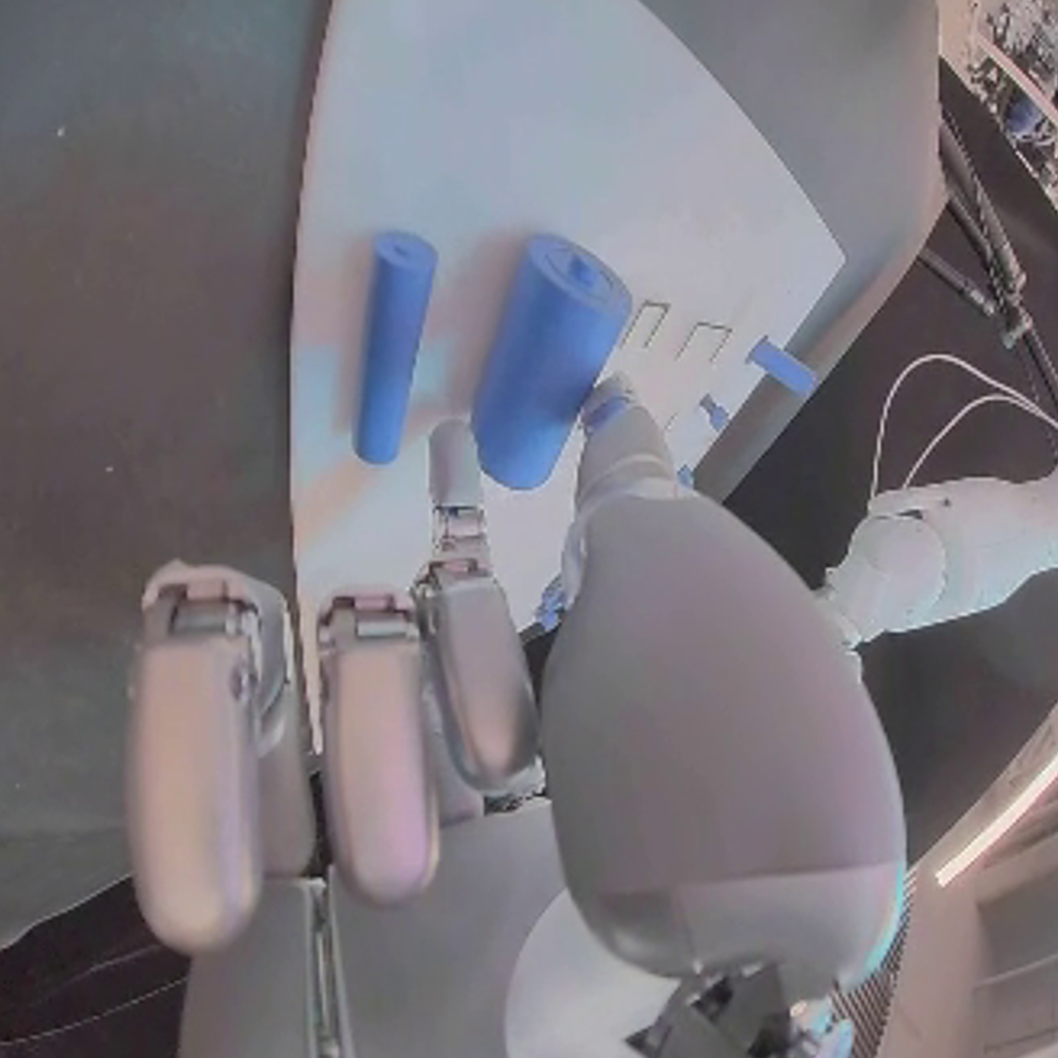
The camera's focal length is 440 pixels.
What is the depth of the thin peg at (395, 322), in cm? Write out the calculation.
Real span ≈ 5.0 cm
Endpoints: (377, 463), (408, 233)
Span in pixels = √((408 - 377)² + (463 - 233)²) = 232 px
Depth = focal length · real span / span in pixels = 440 · 5.0 / 232 = 9.5 cm
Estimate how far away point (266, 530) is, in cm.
12.4
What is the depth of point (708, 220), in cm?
15.0
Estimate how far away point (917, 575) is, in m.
0.329
